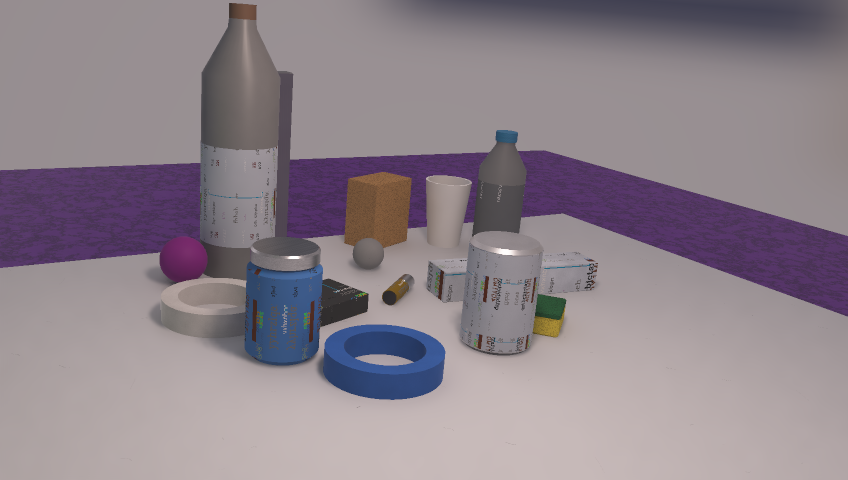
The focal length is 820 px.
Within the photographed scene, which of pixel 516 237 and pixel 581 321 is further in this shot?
pixel 581 321

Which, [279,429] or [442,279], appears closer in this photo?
[279,429]

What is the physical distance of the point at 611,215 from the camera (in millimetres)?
5062

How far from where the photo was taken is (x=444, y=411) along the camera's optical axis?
0.69 m

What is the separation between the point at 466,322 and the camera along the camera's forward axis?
2.701 feet

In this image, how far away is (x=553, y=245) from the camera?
1221 mm

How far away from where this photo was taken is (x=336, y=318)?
86.1 cm

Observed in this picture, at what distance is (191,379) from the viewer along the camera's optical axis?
0.71 meters

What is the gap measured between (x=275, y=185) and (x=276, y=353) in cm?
28.4

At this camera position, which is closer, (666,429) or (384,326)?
(666,429)

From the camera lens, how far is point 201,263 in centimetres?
92.1

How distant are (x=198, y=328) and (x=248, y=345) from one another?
0.07m

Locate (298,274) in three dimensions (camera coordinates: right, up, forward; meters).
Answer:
(-0.112, -0.031, 0.729)

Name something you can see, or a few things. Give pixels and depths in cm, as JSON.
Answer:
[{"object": "ball", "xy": [368, 253], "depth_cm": 101.6}, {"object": "box", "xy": [377, 208], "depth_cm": 110.0}]

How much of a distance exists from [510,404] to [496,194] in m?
0.45

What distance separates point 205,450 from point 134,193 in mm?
4258

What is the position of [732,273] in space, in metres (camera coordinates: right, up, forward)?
(1.535, -0.167, 4.080)

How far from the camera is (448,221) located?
114.6 centimetres
